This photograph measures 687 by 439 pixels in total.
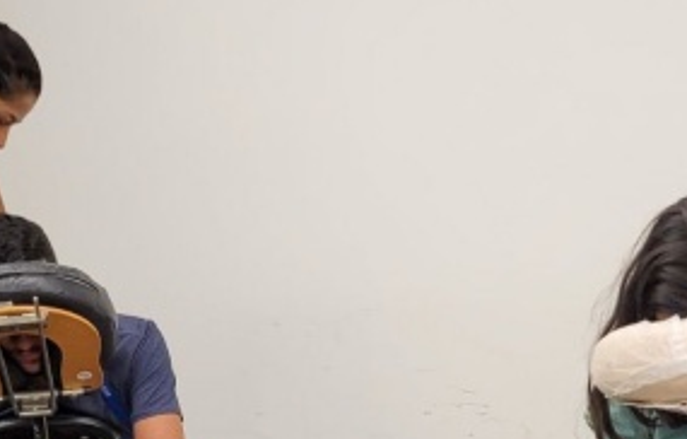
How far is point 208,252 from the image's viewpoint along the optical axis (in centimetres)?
286

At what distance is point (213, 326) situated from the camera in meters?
2.86

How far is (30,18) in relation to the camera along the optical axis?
3075 mm

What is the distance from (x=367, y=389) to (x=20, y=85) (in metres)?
0.98

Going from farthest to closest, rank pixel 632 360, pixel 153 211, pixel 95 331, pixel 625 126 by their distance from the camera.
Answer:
pixel 153 211 > pixel 625 126 > pixel 95 331 > pixel 632 360

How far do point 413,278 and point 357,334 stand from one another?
18 cm

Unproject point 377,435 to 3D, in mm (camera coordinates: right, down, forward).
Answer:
(70, 449, 2670)

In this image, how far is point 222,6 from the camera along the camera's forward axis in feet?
9.27

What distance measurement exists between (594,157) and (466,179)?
0.88 ft

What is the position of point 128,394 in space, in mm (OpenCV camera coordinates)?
(-320, 263, 1965)

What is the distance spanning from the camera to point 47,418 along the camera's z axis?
1702mm

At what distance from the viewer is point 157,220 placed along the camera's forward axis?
2.92m

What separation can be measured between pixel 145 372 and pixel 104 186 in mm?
1091

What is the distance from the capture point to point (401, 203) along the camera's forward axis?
2630 mm

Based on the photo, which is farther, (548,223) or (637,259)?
(548,223)

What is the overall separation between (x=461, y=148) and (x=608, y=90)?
0.32m

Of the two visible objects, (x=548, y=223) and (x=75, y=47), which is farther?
(x=75, y=47)

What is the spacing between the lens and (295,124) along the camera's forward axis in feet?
9.01

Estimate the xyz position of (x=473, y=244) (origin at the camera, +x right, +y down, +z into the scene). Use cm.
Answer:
(26, 5, 256)

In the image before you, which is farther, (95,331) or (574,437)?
(574,437)

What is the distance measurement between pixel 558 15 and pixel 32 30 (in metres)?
1.27

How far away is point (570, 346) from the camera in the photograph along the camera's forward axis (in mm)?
2467

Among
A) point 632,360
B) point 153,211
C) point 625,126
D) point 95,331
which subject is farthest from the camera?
point 153,211
